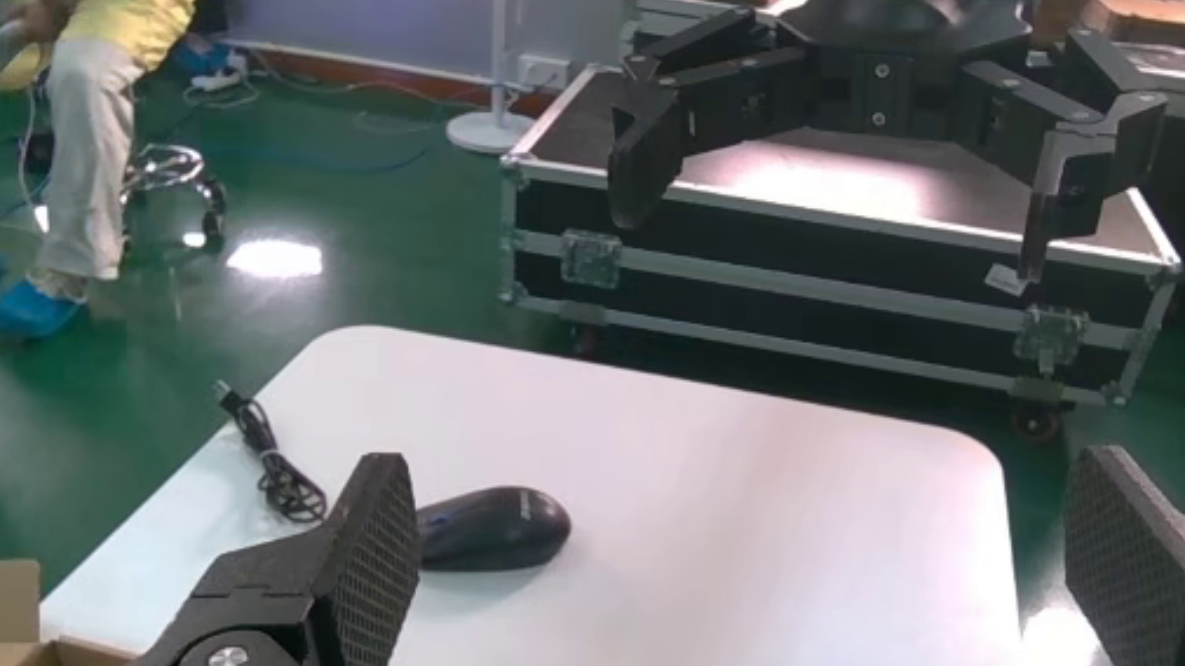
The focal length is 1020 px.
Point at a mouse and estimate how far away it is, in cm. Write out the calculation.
Position in the image: (491, 528)
Endpoints: (495, 486), (495, 571)
Size in pixels = 571 − 486 = 85 px
Real size ≈ 5.4 cm
Distance from the camera = focal length × real size / size in pixels = 1020 × 5.4 / 85 = 64.8 cm
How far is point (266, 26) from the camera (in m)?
3.536
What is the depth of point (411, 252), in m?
2.579
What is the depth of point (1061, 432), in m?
2.127
